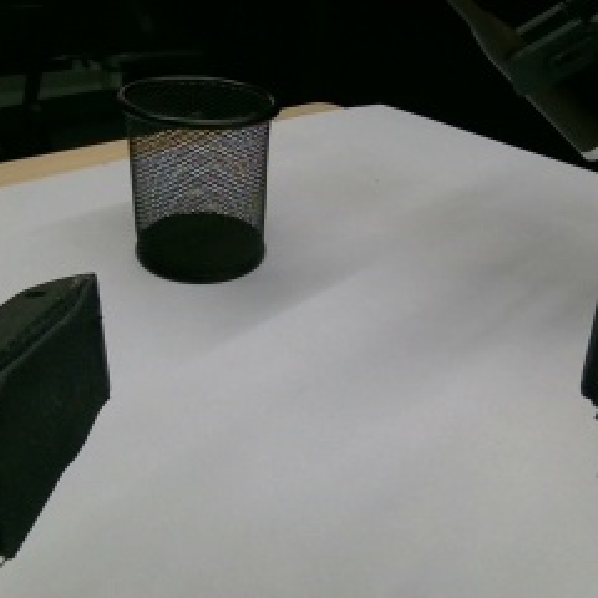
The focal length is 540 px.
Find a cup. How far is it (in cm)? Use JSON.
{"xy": [200, 215], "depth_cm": 30.1}
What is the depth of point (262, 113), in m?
0.29
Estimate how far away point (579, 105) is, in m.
0.31
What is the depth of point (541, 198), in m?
0.49
